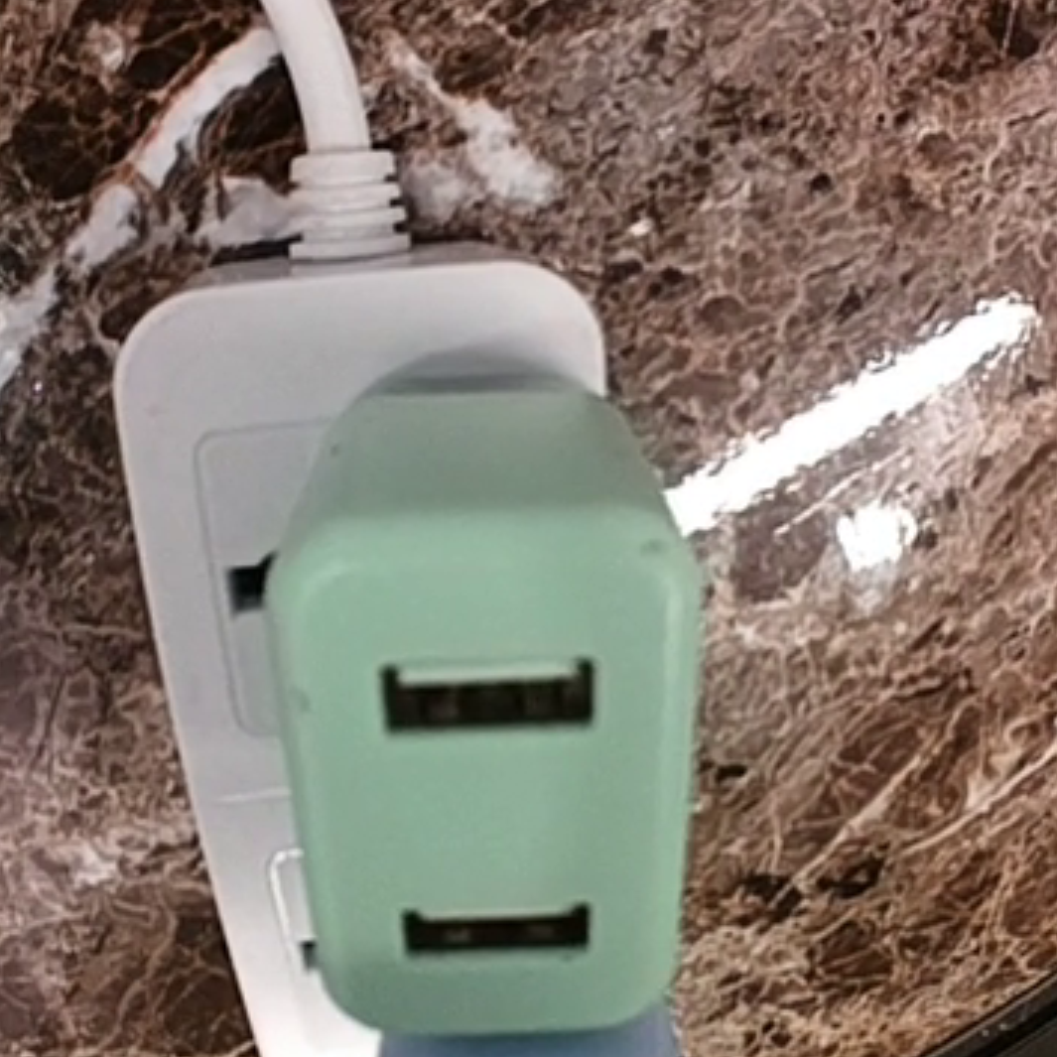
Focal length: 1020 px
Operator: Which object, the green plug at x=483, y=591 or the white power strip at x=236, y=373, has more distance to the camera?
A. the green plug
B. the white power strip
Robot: B
